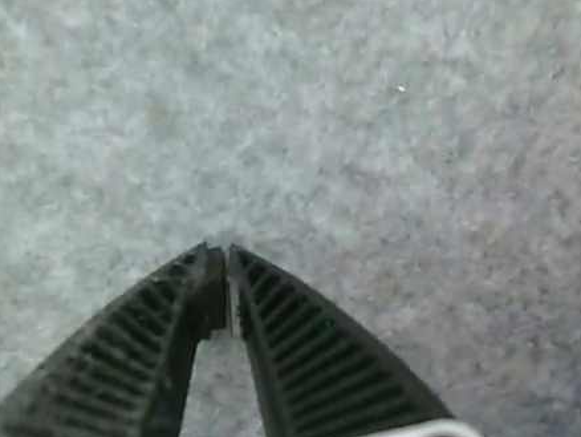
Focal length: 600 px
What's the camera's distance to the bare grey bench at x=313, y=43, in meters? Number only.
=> 0.116
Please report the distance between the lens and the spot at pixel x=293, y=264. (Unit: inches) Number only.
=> 5.0
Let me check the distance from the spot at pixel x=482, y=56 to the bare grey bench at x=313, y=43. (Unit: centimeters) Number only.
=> 3.4
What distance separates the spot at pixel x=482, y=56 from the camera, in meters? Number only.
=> 0.121
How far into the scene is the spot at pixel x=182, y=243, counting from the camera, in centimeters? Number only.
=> 12.2
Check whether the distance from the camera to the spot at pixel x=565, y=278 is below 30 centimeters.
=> yes
